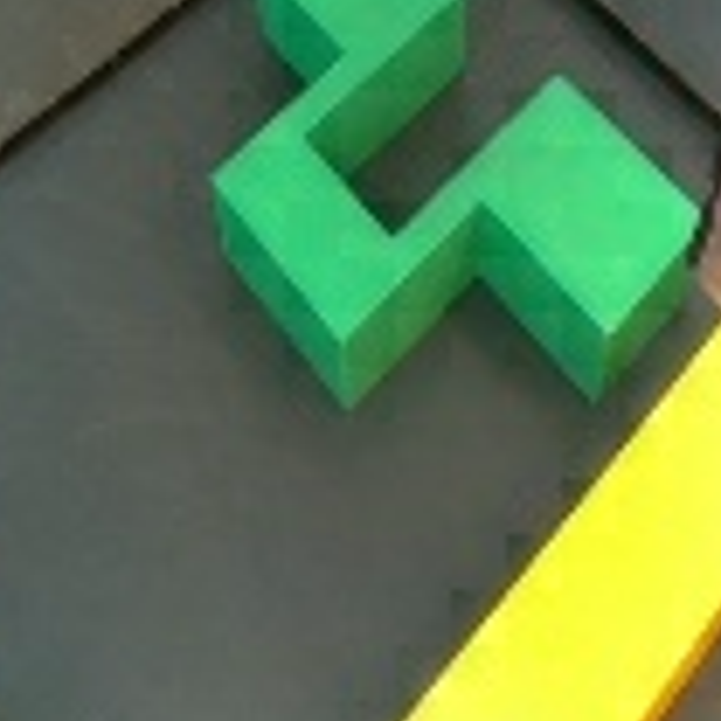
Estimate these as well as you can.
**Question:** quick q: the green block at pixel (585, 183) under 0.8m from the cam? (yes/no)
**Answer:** Yes

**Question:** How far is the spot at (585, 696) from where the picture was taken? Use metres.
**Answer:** Looks like 0.252m.

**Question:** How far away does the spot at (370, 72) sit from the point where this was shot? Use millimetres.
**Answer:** The spot at (370, 72) sits about 341mm away.

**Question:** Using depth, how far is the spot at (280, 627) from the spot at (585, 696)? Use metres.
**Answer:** Approximately 0.088m.

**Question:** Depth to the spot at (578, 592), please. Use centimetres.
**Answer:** I'd estimate 26.2cm.

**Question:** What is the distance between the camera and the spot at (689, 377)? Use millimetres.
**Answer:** 283mm.

